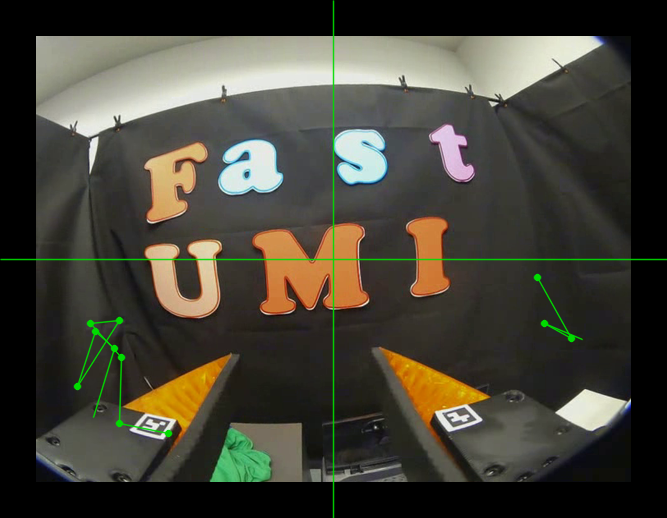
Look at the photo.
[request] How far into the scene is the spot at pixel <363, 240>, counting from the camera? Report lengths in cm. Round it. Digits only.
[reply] 93
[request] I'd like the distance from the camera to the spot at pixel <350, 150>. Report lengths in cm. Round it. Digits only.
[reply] 93
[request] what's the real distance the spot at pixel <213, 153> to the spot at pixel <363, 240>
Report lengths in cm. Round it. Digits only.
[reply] 69
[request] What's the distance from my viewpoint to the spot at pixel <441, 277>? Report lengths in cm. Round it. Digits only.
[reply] 95
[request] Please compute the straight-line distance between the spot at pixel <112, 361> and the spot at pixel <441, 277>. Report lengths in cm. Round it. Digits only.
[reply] 135
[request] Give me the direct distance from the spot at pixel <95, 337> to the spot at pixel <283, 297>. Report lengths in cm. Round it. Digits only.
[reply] 78
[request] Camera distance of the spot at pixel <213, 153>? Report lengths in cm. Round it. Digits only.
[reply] 89
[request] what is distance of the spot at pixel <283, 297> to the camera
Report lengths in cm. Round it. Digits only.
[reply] 91
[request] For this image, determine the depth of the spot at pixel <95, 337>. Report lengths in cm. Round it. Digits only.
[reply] 68
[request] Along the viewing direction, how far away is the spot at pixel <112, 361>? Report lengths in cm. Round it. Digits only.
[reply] 72
